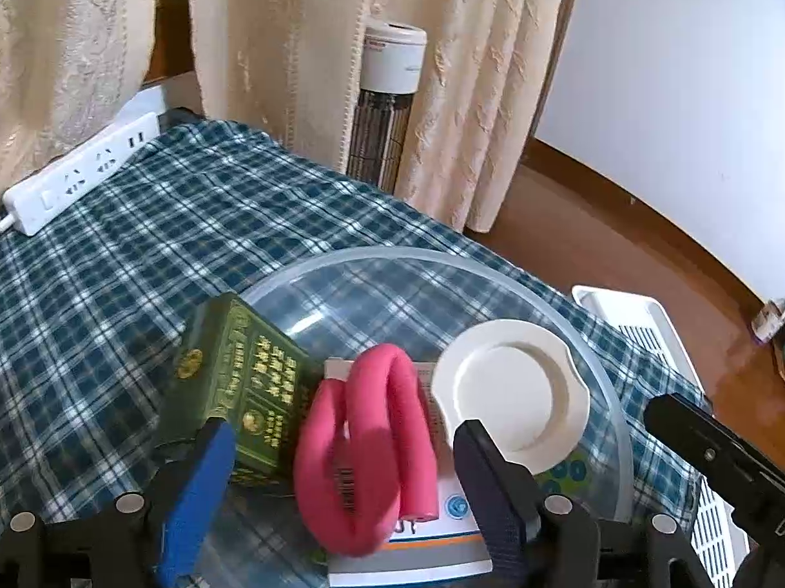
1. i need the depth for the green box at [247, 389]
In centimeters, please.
About 14.4 centimeters.
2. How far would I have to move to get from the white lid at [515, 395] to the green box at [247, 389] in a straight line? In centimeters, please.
About 10.4 centimeters.
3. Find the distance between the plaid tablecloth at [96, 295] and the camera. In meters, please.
About 0.235 meters.
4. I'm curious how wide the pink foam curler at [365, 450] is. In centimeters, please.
About 5.2 centimeters.
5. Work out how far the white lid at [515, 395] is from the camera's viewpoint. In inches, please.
About 5.8 inches.
